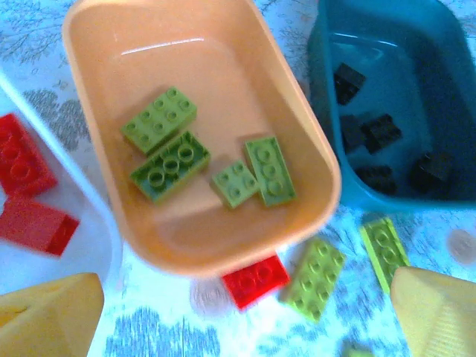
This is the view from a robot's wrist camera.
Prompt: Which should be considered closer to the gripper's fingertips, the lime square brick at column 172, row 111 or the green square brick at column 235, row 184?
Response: green square brick

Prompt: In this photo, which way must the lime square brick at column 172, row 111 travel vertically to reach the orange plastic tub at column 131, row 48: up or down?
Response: up

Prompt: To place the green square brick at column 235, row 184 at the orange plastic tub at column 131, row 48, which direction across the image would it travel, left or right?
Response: left

